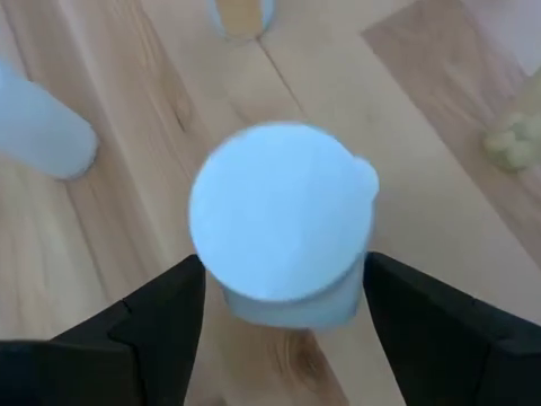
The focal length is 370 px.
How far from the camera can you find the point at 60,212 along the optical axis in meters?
0.176

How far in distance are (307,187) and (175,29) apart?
0.160 m

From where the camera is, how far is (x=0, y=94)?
0.127 m

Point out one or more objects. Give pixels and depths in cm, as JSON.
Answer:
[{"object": "white-capped bottle", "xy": [280, 220], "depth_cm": 7.7}]

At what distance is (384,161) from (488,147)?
4.1cm

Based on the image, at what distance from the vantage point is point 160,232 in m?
0.166

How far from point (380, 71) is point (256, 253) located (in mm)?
131

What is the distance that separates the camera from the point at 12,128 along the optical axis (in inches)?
5.35

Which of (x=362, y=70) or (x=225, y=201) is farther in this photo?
(x=362, y=70)

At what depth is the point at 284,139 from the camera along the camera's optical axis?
83 mm

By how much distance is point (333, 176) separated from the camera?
79 mm

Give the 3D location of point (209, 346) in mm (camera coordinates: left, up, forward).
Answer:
(26, -60, 150)

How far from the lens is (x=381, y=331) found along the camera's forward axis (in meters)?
0.095

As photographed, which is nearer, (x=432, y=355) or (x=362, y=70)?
(x=432, y=355)

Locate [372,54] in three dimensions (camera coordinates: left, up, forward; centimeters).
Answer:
(-4.8, 7.0, 17.5)

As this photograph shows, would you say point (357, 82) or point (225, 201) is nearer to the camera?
point (225, 201)

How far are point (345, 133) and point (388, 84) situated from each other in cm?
3.1

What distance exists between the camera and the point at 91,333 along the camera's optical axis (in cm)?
5.9
